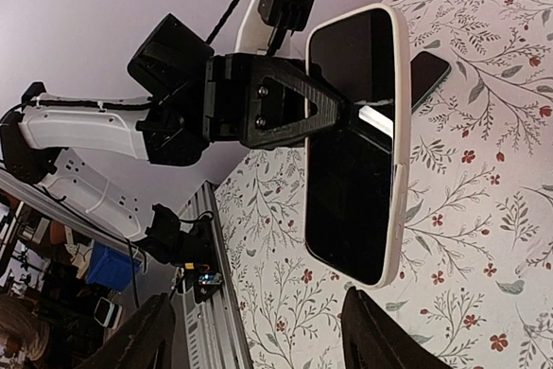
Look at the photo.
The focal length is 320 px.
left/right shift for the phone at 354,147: 0.054 m right
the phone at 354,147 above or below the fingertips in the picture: above
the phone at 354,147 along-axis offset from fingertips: 0.087 m
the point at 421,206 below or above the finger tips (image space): above
